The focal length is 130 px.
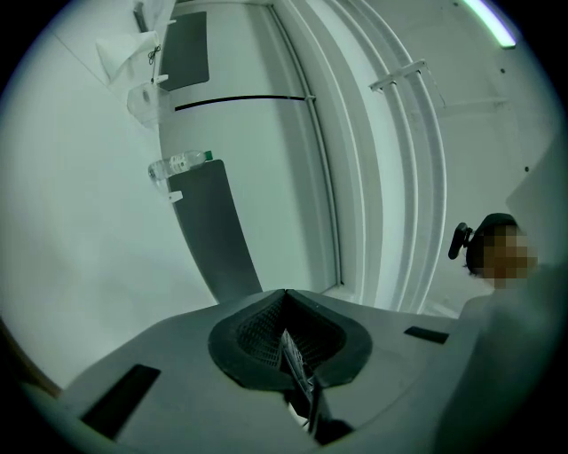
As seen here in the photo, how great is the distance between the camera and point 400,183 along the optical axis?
84.9 cm

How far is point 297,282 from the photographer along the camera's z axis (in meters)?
1.176

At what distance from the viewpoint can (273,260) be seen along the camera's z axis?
1.046 meters

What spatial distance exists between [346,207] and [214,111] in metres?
1.245

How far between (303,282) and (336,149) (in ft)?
3.954

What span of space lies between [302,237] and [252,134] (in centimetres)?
87.7

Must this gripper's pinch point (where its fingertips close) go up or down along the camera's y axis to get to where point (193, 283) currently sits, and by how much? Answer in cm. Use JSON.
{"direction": "down", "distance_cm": 18.2}

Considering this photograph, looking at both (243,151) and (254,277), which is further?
(243,151)

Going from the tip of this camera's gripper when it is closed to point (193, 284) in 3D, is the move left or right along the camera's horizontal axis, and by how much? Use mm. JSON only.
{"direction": "left", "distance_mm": 374}

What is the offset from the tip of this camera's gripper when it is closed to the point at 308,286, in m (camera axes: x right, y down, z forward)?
(0.234, 0.553, 1.128)

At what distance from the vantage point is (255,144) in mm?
842

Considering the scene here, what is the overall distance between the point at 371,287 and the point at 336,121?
1.640 meters

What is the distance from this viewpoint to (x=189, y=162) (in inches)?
14.47

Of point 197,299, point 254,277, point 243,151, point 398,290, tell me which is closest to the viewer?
point 197,299

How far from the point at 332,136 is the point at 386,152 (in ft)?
1.521

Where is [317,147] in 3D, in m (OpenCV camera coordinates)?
(0.284, -0.664, 1.026)

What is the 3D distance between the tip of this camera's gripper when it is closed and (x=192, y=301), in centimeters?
50.1

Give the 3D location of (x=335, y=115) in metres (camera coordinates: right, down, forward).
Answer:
(0.401, -0.849, 0.821)

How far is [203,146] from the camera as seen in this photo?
72.1cm

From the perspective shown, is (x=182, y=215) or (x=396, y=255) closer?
(x=182, y=215)

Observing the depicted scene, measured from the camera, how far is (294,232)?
1072 millimetres

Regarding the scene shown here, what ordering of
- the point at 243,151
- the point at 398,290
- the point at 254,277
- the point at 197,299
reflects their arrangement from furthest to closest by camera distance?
the point at 398,290, the point at 243,151, the point at 254,277, the point at 197,299

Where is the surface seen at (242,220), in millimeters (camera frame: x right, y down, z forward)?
(-285, -36, 904)

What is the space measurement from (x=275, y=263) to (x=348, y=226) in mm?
701

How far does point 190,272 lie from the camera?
1.536 feet

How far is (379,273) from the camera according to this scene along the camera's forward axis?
3.653ft

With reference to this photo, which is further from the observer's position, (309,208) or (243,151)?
(309,208)
